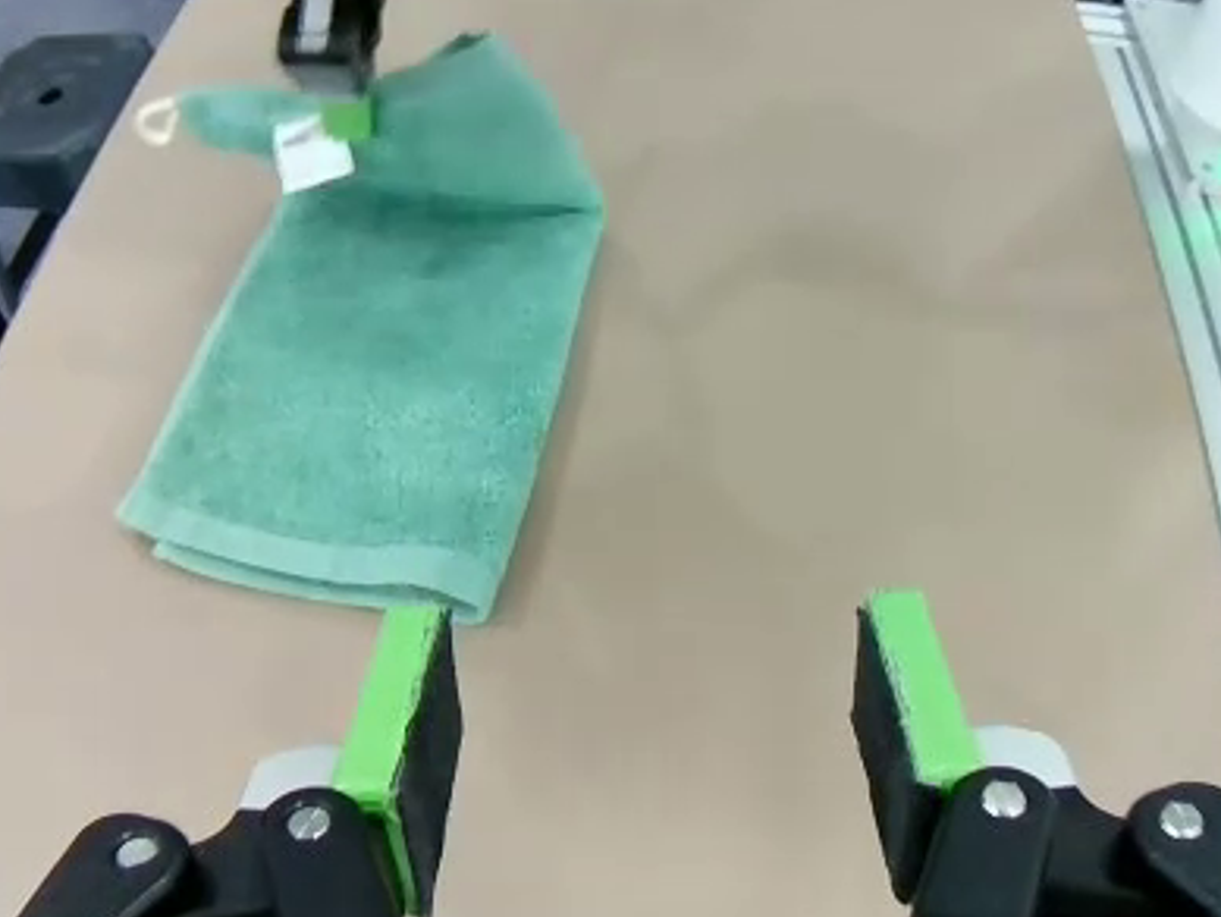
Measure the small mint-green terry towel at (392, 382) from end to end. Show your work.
Physical size ~ 25.0 cm
Edges: (288, 592), (539, 89)
Size in pixels = sqrt((539 - 288)**2 + (592 - 89)**2) = 562 px
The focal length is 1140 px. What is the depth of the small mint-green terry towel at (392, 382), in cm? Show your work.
Depth = focal length * physical size / size in pixels = 1140 * 25.0 / 562 = 50.7 cm
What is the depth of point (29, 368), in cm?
51.7
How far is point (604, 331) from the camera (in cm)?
53.5
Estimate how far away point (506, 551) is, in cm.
45.9
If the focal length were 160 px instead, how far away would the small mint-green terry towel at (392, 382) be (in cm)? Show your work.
Depth = focal length * physical size / size in pixels = 160 * 25.0 / 562 = 7.1 cm
